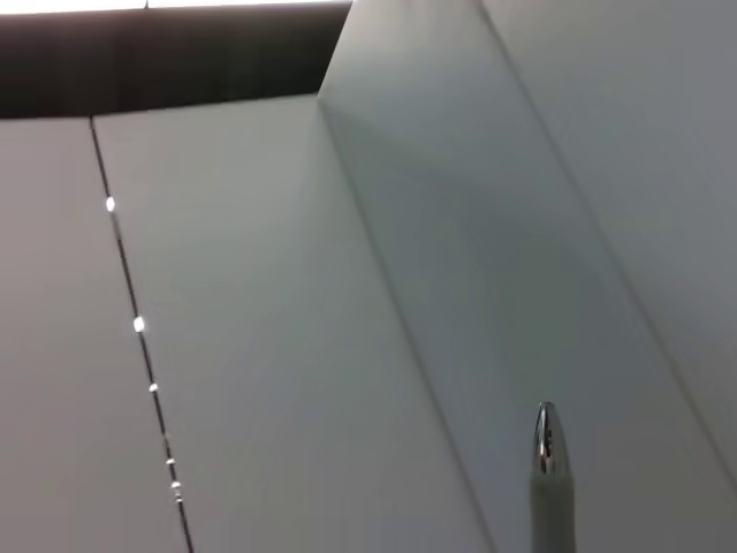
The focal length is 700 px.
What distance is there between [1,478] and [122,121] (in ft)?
1.749

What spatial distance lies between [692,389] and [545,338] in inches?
6.95

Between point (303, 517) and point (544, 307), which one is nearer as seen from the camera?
point (544, 307)

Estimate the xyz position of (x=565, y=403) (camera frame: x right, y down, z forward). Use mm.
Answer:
(195, 129, 720)

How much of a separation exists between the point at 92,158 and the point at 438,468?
0.652 metres

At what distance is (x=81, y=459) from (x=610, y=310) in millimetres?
623

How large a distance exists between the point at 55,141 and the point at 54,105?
1564 mm

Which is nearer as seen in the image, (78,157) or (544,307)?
(544,307)

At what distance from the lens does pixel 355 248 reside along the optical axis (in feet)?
3.423

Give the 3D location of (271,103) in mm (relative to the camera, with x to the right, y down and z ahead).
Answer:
(-172, -287, 1144)

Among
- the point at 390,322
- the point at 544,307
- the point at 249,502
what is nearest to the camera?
the point at 544,307

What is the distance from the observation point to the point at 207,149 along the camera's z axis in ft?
3.513

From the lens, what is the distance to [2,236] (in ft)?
3.000

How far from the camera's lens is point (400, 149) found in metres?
0.933

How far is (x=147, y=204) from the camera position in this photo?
1003 millimetres

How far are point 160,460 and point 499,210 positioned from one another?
1.646 ft

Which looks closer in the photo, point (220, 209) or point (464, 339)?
point (464, 339)

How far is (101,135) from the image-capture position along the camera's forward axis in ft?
3.394

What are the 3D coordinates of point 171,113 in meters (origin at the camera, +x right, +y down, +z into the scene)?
(-0.317, -0.255, 1.085)

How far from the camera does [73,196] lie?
0.974 meters

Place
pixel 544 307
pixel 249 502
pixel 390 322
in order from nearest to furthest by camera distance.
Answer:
1. pixel 544 307
2. pixel 249 502
3. pixel 390 322

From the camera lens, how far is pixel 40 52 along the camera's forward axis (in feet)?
7.204

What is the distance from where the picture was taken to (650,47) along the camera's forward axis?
22.43 inches
